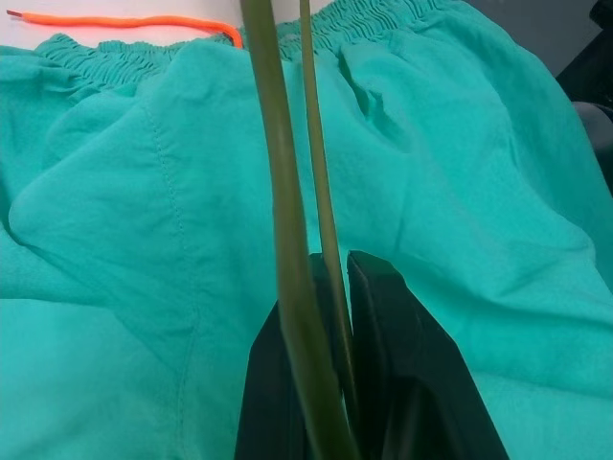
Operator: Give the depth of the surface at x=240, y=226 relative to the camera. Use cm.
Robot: Approx. 15.1 cm
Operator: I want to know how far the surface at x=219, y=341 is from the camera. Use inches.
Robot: Approx. 5.6 in
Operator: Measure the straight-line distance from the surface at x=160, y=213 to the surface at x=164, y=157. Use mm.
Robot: Approx. 22 mm
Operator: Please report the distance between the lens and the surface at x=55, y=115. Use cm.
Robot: Approx. 18.5 cm
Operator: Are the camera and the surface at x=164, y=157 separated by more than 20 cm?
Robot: No
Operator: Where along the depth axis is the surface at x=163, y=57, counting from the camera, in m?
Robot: Approx. 0.215 m
